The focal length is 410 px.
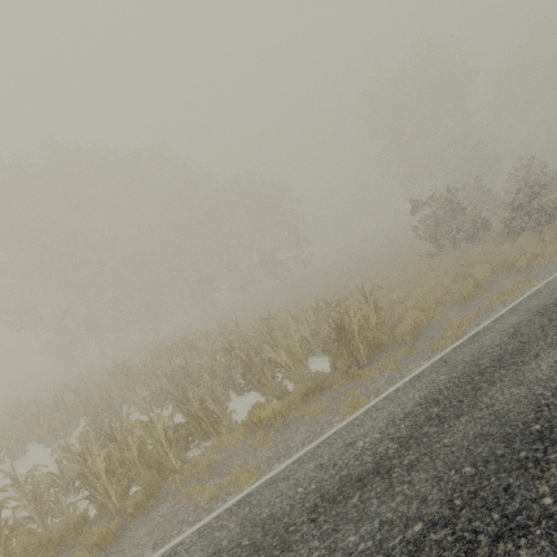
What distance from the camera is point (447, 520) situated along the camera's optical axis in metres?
4.09

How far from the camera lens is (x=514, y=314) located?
30.4ft

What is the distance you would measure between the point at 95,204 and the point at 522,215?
103ft

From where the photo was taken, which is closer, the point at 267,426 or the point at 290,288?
the point at 267,426

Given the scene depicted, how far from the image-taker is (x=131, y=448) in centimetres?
919

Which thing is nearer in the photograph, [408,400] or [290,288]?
[408,400]

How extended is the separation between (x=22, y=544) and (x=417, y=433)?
23.4 ft

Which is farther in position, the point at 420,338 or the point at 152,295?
the point at 152,295

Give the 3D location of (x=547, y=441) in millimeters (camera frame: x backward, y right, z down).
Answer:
(-4565, 3269, 1981)

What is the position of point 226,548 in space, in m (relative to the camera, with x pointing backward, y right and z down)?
(-5.37, -0.68, 3.59)

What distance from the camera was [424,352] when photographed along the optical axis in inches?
385

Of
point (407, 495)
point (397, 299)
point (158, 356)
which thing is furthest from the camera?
point (158, 356)

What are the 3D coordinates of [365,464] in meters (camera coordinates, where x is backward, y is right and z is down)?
(-5.81, 1.29, 2.75)

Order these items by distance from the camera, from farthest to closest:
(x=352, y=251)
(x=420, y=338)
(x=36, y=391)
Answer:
(x=352, y=251)
(x=36, y=391)
(x=420, y=338)

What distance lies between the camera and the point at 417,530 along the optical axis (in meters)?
4.14

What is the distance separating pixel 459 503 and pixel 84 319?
30784 millimetres

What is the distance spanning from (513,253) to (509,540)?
14.3 meters

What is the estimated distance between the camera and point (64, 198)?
33007mm

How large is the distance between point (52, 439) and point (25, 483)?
24.0 feet

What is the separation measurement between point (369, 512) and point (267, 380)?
285 inches

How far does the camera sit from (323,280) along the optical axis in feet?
106
